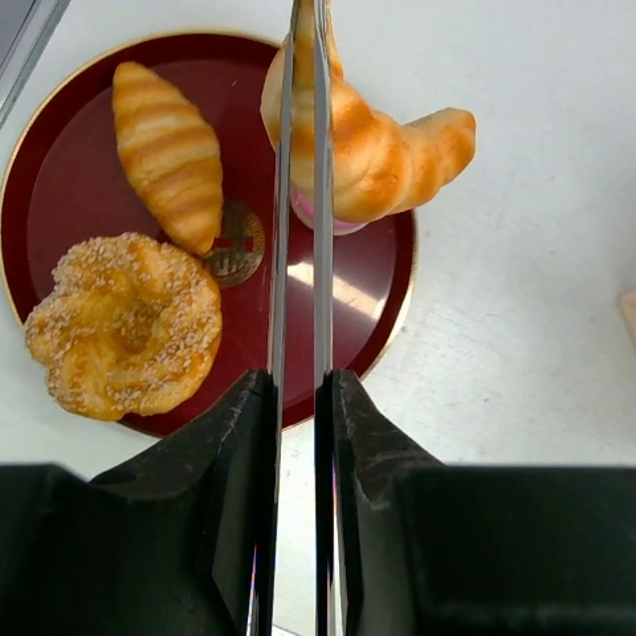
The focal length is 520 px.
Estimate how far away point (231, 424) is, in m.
0.10
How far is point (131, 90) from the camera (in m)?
0.35
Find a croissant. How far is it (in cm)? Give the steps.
Location: (167, 146)
Edges: (114, 79), (220, 224)
Size in the image = √((220 − 114)² + (224 − 79)²) = 180 px
Actual size ≈ 12.2 cm
Depth = focal length × actual size ÷ size in the image = 520 × 12.2 ÷ 180 = 35.2 cm
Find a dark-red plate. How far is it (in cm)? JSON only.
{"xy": [68, 195], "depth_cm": 38.3}
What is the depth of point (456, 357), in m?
0.44
